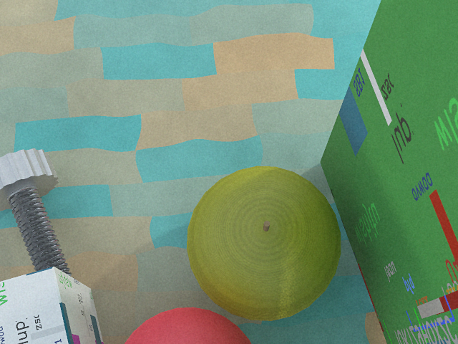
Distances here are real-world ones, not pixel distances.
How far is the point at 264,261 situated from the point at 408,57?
0.408 feet

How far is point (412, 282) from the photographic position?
0.279 meters

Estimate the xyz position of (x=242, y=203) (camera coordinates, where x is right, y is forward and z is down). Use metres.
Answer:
(0.006, 0.313, 0.014)

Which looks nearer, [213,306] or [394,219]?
[394,219]

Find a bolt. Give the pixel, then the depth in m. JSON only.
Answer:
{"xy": [23, 196], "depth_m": 0.354}

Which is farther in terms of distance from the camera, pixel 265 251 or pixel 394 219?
pixel 265 251

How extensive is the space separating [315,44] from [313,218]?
0.127 m

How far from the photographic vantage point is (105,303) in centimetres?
36.6

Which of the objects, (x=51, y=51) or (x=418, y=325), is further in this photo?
(x=51, y=51)

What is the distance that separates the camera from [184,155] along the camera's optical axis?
1.268 feet

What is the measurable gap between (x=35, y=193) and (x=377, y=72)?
0.191 meters

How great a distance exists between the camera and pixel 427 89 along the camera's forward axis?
0.204m

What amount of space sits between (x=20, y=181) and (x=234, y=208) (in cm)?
10.9

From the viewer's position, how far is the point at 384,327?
0.352 meters

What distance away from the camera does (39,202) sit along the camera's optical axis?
0.357 m

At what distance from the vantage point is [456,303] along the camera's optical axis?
235mm

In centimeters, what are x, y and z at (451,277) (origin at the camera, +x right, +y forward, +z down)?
(7.2, 23.3, 3.4)

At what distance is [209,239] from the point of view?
12.39 inches
